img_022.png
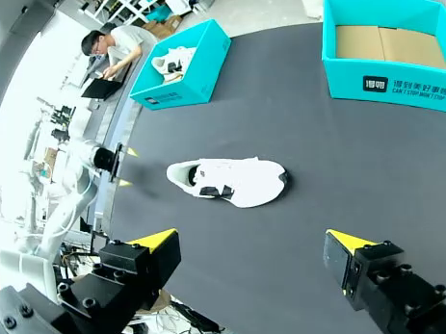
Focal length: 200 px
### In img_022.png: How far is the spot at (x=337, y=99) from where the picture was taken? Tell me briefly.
About 0.416 meters.

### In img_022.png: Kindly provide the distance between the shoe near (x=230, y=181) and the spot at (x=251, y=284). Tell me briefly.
Estimated: 0.262 meters.

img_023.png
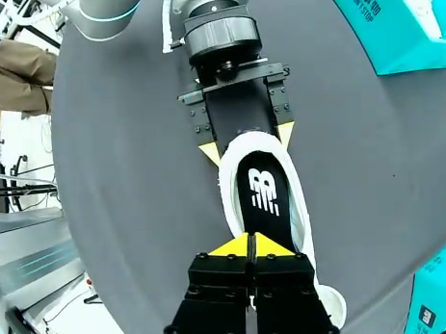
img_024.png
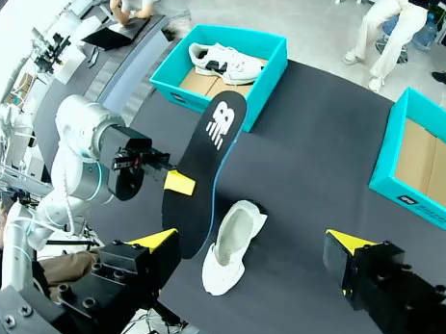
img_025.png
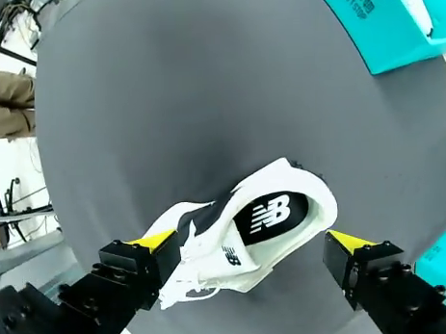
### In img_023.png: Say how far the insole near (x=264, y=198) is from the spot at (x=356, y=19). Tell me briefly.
Close to 0.341 meters.

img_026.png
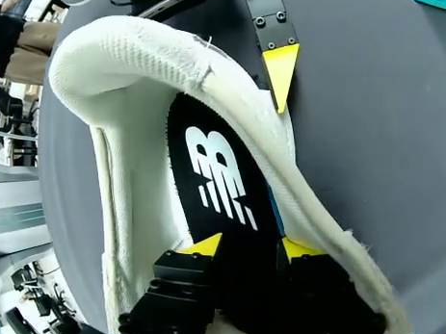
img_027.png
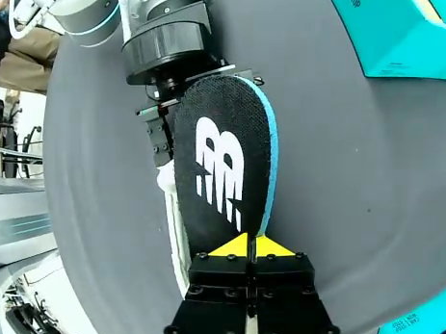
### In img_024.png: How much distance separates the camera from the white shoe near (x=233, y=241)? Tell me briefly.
Depth: 0.472 meters.

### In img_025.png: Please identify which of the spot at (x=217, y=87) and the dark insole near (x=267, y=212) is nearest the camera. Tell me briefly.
The dark insole near (x=267, y=212), it seems.

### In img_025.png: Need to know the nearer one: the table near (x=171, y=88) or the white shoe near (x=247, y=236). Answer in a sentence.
The white shoe is nearer.

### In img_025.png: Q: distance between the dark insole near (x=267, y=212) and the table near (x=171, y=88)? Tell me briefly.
About 0.217 meters.

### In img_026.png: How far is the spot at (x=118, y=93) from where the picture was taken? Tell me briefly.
0.074 meters.

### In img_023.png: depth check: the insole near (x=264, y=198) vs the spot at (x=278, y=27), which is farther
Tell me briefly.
The spot at (x=278, y=27).

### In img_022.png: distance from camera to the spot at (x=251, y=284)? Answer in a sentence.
The depth is 0.430 meters.

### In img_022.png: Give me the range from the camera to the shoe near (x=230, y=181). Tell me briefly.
Roughly 0.486 meters from the viewpoint.

